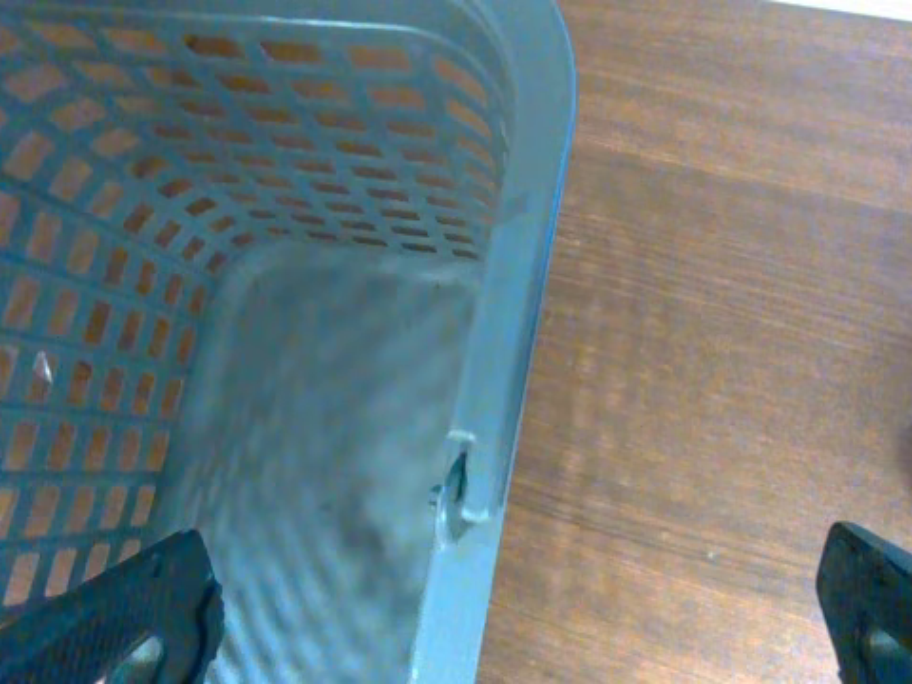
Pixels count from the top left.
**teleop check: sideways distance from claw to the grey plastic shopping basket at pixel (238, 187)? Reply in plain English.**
Should be 16.7 centimetres to the left.

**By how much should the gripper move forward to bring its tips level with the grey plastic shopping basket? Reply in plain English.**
The grey plastic shopping basket: 29.6 centimetres.

